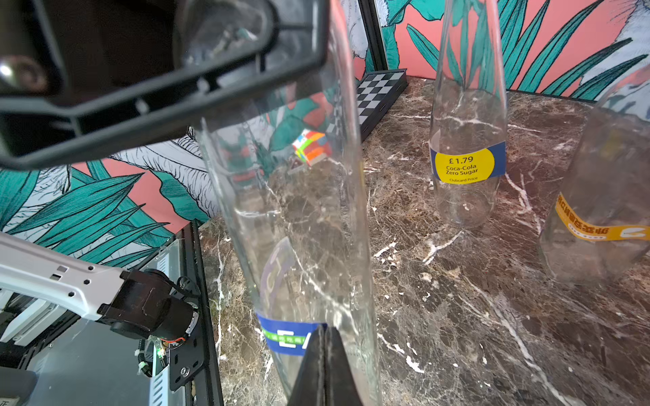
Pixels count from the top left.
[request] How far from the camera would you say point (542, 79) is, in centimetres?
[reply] ~41.9 centimetres
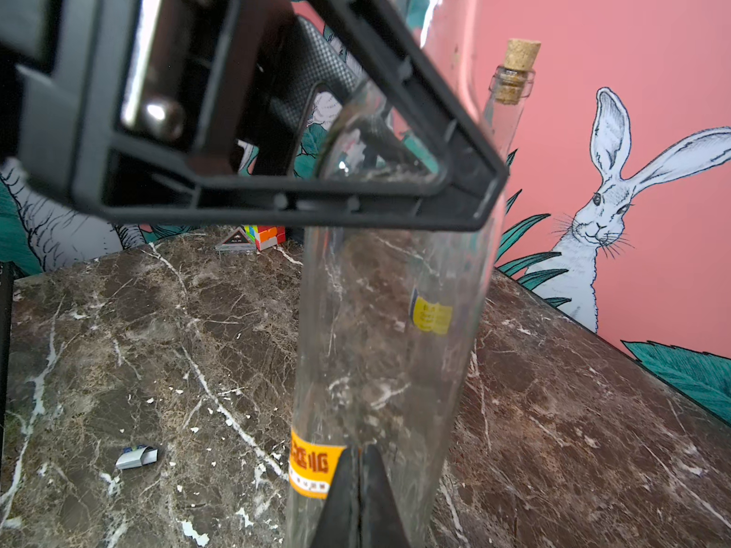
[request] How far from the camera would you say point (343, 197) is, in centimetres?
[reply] ~6.9 centimetres
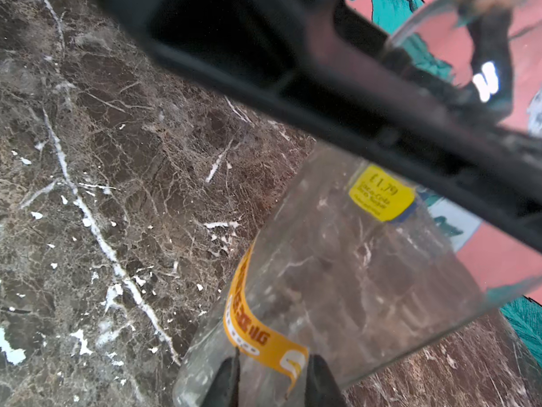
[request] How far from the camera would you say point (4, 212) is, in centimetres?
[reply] ~23.6 centimetres
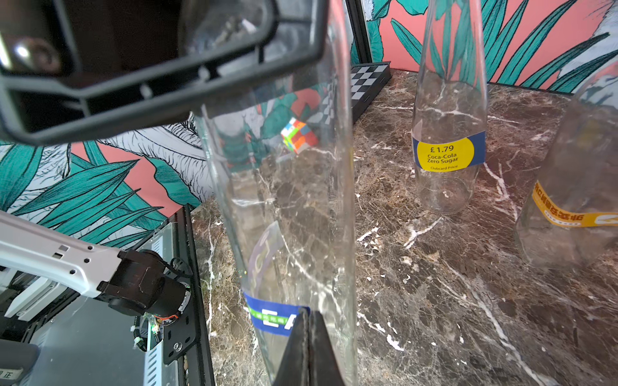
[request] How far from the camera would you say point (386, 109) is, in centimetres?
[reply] ~53.2 centimetres
